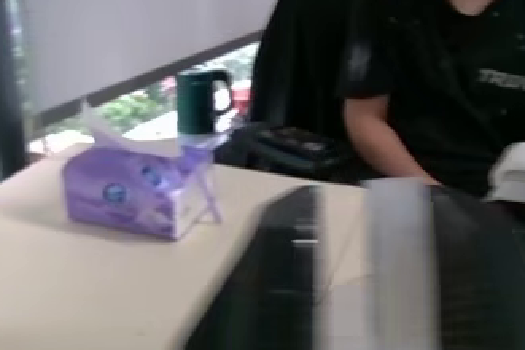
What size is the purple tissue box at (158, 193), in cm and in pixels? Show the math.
Actual size ≈ 13.5 cm
Opposite edges: (65, 192), (212, 194)
Size in the image = √((212 - 65)² + (194 - 192)²) = 147 px
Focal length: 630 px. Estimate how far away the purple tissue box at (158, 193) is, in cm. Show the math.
Depth = focal length · actual size / size in the image = 630 · 13.5 / 147 = 57.9 cm
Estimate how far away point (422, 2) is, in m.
1.024
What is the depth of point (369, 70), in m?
1.065
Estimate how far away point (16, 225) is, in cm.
58.0
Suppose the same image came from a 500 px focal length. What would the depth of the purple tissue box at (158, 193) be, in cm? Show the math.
Depth = focal length · actual size / size in the image = 500 · 13.5 / 147 = 45.9 cm
